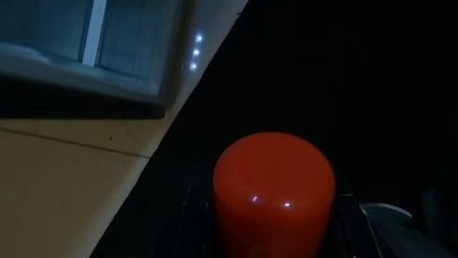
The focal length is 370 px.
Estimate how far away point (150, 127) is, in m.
0.599
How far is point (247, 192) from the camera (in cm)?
7.2
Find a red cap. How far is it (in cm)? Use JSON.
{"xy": [272, 179], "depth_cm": 7.4}
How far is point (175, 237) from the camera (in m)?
0.077
